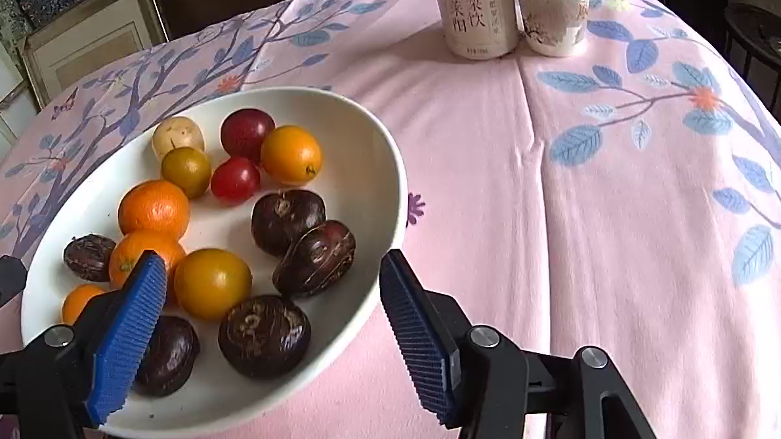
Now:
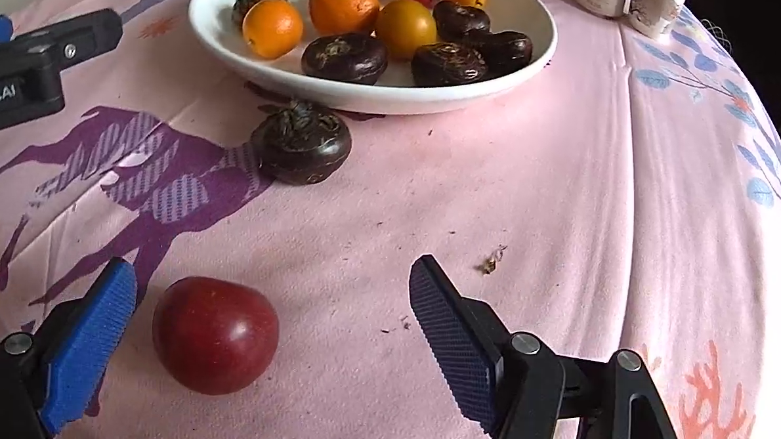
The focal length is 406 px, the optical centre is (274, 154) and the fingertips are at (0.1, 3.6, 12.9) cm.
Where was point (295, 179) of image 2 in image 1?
out of view
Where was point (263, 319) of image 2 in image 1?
out of view
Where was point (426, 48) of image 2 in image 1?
[231, 318]
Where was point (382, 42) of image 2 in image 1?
[184, 320]
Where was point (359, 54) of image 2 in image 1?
[156, 360]
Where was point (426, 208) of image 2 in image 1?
out of view
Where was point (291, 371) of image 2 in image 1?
out of view
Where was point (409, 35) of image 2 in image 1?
[210, 300]
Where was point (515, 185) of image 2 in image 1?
out of view
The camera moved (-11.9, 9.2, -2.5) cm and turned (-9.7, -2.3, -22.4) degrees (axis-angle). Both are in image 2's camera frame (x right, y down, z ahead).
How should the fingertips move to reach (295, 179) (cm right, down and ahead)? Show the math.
Same point in image 1: out of view, so can't triangulate
Depth ≈ 18.2 cm
Right of the camera = (x - centre x) · depth / focal length = (295 - 274) · 18.2 / 406 = 0.9 cm
Down from the camera = (y - centre y) · depth / focal length = (179 - 154) · 18.2 / 406 = 1.1 cm
Offset = (right, down, depth) - fingertips = (0.9, 1.1, 18.2) - (0.1, 3.6, 12.9) = (0.8, -2.5, 5.3) cm
Between the fingers? no
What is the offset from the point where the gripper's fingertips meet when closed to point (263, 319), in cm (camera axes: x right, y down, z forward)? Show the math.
Same point in image 1: out of view, so can't triangulate
Depth ≈ 11.7 cm
Right of the camera ≈ -0.3 cm
Down from the camera ≈ 5.1 cm
Offset = (right, down, depth) - fingertips = (-0.3, 5.1, 11.7) - (0.1, 3.6, 12.9) = (-0.4, 1.5, -1.2) cm
Between the fingers? maybe
